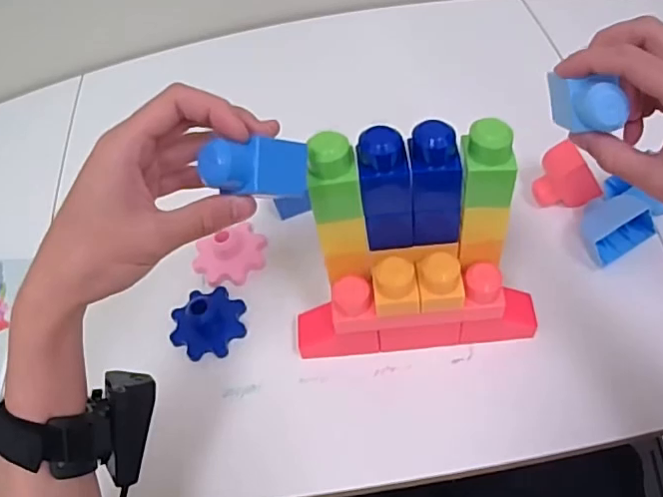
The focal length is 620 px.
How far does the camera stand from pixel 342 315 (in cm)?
45.2

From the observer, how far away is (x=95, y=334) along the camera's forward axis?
52.0cm

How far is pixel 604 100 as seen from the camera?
0.966 feet

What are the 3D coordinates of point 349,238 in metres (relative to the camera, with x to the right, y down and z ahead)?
(0.013, -0.007, 0.427)

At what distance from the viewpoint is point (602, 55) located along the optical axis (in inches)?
11.35

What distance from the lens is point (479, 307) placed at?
443 millimetres

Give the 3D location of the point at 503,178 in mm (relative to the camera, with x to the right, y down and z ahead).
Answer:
(108, -47, 378)

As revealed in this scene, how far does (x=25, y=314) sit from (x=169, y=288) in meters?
0.239

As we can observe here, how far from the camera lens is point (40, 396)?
301 millimetres

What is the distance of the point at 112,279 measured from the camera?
30.5 centimetres

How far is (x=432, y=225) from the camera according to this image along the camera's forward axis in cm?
41.3

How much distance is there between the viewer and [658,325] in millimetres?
468

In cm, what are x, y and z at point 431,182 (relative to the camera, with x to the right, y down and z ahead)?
(6.3, -4.3, 38.5)

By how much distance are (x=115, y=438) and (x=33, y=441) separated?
0.223 ft
